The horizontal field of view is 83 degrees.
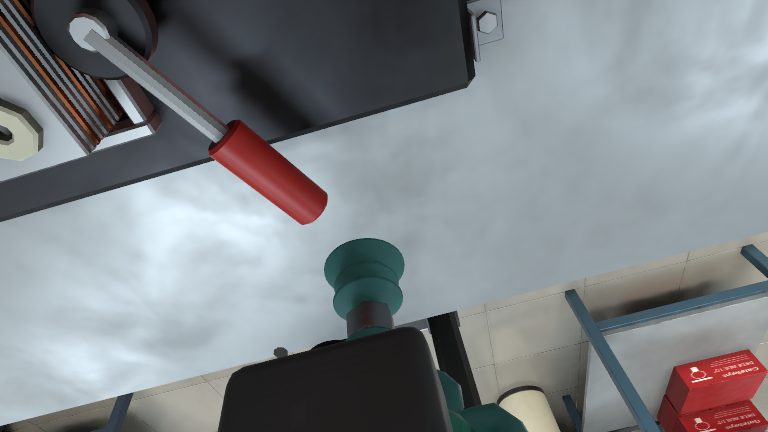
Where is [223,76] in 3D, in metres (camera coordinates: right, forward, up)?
(-0.066, 0.179, 0.058)

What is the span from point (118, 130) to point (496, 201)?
0.198 metres

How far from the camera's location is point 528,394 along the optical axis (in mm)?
2128

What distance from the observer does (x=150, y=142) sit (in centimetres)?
19.3

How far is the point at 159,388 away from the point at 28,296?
1.856 metres

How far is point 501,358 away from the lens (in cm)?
198.8

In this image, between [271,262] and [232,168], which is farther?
[271,262]

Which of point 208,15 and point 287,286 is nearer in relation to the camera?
point 208,15

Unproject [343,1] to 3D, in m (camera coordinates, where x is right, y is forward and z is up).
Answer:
(-0.016, 0.167, 0.082)

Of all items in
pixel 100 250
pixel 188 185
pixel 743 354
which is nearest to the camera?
pixel 188 185

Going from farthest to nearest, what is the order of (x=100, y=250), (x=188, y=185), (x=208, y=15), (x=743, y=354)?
(x=743, y=354)
(x=100, y=250)
(x=188, y=185)
(x=208, y=15)

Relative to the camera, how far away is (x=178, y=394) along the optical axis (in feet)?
6.154

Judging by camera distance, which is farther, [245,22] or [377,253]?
[245,22]

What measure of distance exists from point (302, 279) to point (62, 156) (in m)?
0.160

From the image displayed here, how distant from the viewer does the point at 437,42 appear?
0.180m

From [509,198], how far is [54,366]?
338 millimetres

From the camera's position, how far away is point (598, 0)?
197 millimetres

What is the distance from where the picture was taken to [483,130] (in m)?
0.231

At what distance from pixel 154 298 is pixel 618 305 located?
1.957m

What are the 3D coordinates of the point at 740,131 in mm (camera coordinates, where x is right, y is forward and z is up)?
(206, 251, 49)

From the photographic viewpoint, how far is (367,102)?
0.193 metres

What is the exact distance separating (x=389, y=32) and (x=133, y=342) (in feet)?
0.900

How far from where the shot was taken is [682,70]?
0.731ft
